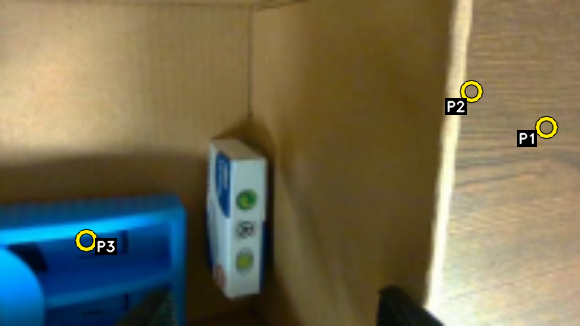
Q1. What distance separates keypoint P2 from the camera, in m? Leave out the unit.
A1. 0.221

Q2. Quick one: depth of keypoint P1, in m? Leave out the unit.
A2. 0.255

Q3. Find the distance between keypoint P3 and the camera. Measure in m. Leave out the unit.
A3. 0.137

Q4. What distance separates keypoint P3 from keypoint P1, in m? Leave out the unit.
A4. 0.255

